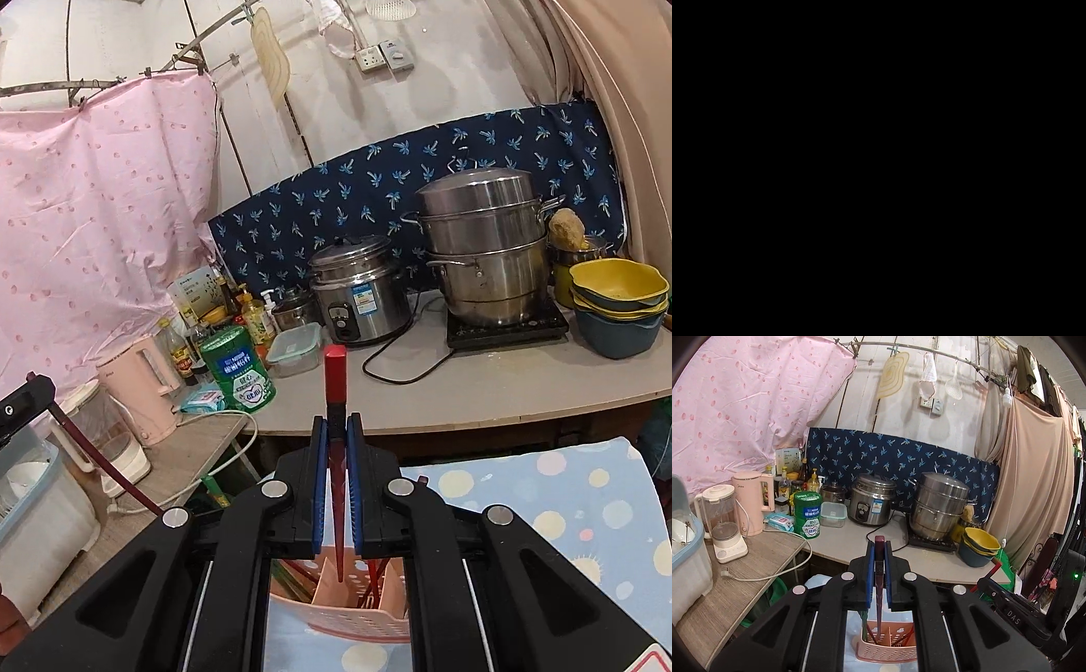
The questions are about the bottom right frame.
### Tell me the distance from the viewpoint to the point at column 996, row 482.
934 millimetres.

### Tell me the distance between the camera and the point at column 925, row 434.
1057 millimetres.

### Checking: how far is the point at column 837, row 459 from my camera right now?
1084 millimetres.

